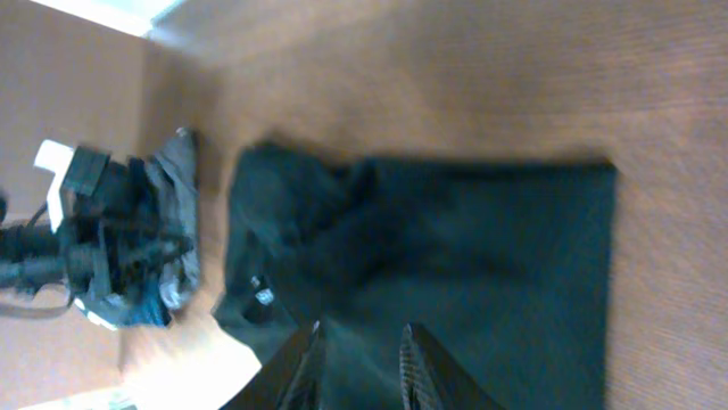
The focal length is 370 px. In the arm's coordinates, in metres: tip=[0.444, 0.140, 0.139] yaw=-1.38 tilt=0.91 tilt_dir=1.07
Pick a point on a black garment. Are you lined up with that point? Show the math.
Black garment: pixel (382, 244)
Going straight down, the gripper lands at: (553, 288)
Error right in the picture ≈ -0.119 m
Error up in the picture ≈ 0.023 m
Picture right, in the arm's axes = (cos(yaw), sin(yaw)) = (cos(-1.38), sin(-1.38)) = (0.190, -0.982)
Picture up, in the arm's axes = (-sin(yaw), cos(yaw)) = (0.982, 0.190)
Move = error right * picture right + error up * picture up = -0.119 * (0.190, -0.982) + 0.023 * (0.982, 0.190) = (0.000, 0.121) m
New position = tip + move = (0.444, 0.140) + (0.000, 0.121) = (0.444, 0.261) m
Distance to move = sqrt(0.000^2 + 0.121^2) = 0.121 m
Lined up (within 0.02 m)? 0.121 >= 0.02, so no
